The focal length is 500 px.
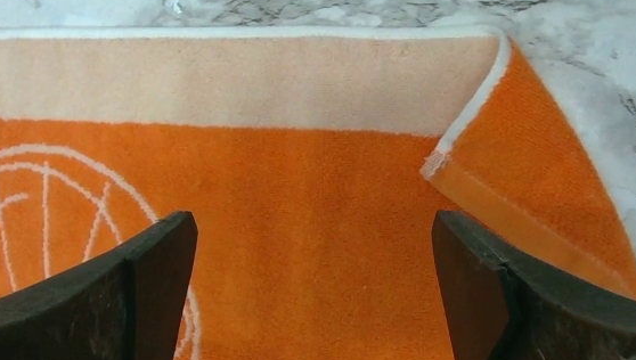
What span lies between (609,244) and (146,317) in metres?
0.191

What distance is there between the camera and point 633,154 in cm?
21.0

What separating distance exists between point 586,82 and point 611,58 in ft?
0.047

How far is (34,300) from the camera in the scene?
86 millimetres

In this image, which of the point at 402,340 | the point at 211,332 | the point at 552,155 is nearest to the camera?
the point at 552,155

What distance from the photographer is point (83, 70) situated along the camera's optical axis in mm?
268

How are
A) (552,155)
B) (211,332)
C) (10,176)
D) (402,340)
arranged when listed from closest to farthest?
(552,155)
(402,340)
(211,332)
(10,176)

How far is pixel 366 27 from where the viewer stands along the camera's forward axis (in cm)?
23.1

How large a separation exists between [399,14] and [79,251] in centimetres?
21.1

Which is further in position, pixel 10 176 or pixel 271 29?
pixel 10 176

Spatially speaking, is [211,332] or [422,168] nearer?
[422,168]

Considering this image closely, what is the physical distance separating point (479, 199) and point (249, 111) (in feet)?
0.392

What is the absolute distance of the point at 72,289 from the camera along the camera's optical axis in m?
0.090

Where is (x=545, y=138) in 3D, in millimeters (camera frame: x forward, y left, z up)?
(214, -101, 18)

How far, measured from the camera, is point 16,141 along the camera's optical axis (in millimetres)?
280

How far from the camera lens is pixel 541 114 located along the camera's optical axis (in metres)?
0.214

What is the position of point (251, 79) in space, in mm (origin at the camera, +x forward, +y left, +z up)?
(247, 33, 51)

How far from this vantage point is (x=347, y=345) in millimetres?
246

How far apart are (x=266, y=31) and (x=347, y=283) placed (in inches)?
5.12

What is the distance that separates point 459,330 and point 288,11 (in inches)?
6.87

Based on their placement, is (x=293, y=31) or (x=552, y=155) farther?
(x=293, y=31)

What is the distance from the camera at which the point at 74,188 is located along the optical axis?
0.274 m

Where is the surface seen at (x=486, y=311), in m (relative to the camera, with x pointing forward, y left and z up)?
(0.101, -0.035, -0.027)
